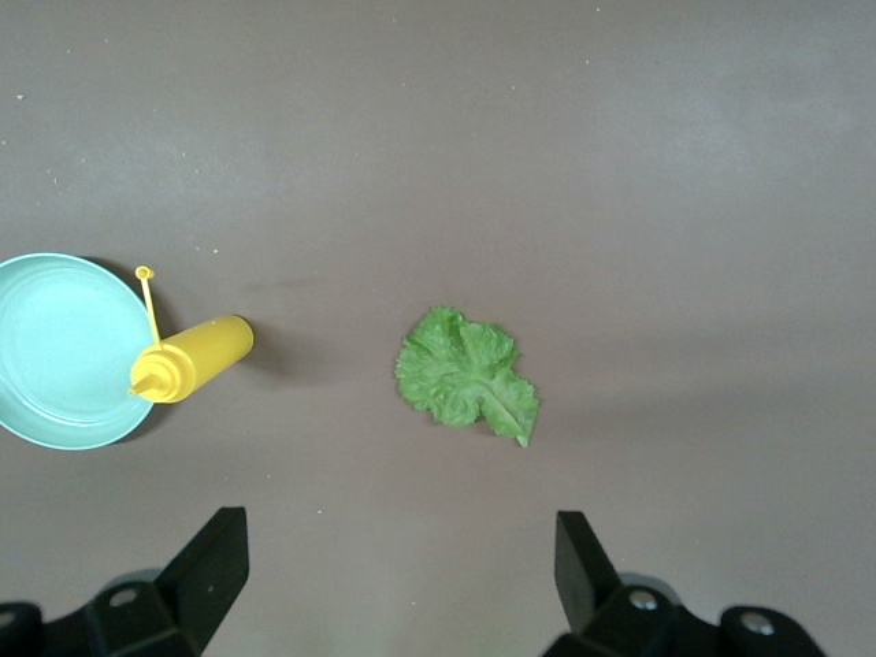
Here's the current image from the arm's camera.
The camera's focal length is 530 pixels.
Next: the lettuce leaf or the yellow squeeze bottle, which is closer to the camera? The yellow squeeze bottle.
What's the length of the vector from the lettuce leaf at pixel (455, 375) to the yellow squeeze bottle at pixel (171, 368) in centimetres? ~25.8 cm.
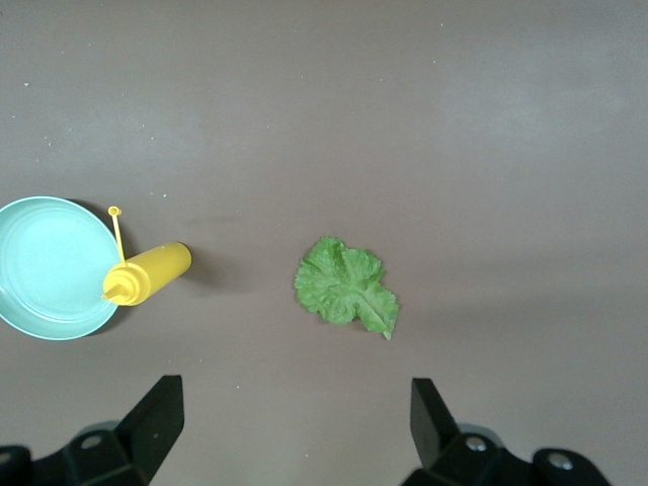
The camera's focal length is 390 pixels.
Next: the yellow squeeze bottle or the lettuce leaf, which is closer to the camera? The yellow squeeze bottle.
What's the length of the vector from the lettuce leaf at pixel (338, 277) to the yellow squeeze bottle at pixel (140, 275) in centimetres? ~25.0 cm.
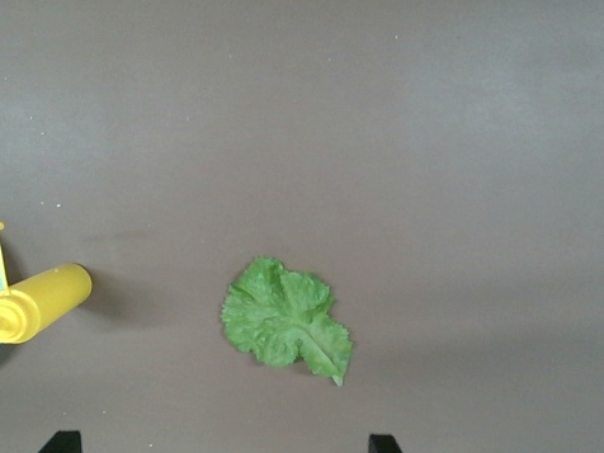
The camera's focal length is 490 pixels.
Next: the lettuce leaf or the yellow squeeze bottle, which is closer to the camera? The yellow squeeze bottle.
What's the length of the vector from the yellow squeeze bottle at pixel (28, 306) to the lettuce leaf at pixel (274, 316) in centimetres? ~24.9 cm.
